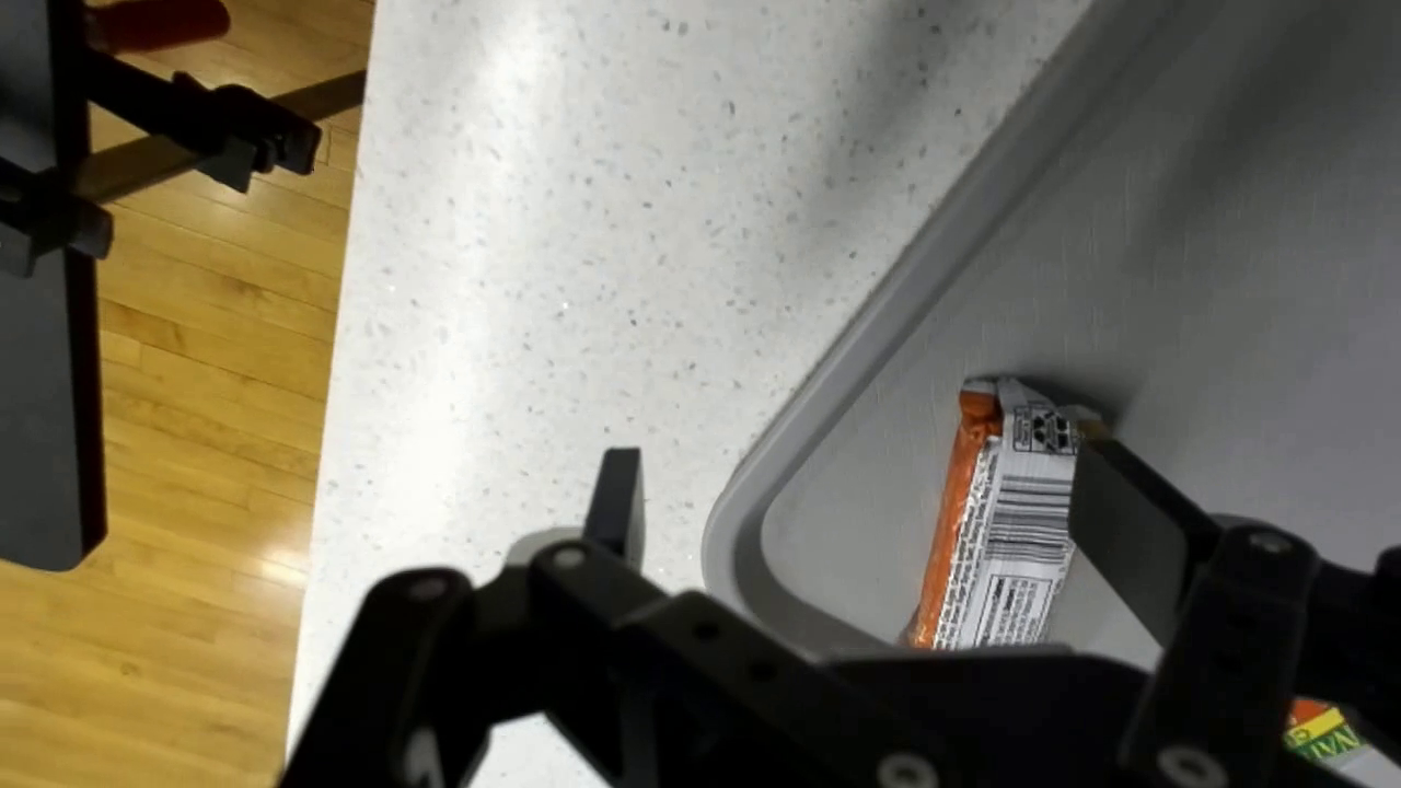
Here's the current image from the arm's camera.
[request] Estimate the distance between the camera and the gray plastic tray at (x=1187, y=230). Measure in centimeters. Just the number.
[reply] 22.2
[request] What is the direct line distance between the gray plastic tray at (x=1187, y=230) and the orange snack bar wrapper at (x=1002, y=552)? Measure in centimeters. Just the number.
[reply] 10.7
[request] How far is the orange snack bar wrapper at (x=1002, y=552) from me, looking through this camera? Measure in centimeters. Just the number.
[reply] 24.9
